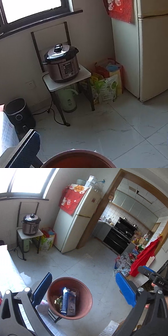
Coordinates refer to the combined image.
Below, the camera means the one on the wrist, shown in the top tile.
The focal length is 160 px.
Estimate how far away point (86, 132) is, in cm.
142.0
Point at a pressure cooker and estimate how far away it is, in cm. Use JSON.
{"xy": [62, 63], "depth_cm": 123.0}
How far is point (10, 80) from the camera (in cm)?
142.8
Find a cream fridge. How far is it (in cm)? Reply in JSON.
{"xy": [146, 28], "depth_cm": 121.2}
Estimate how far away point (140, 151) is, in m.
1.180
